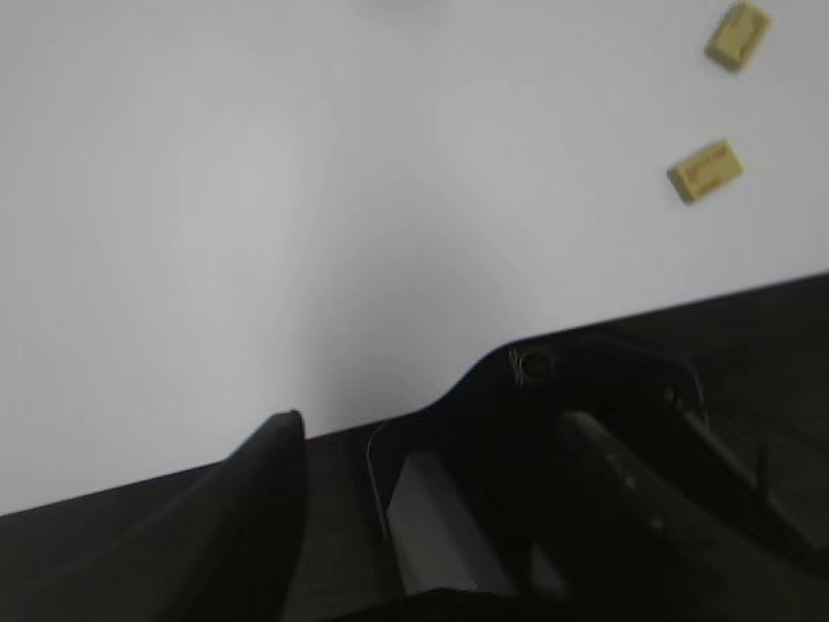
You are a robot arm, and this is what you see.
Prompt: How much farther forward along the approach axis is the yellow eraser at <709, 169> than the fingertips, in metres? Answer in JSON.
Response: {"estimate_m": 0.232}

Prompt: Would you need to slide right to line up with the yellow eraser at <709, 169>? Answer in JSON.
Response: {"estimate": true}

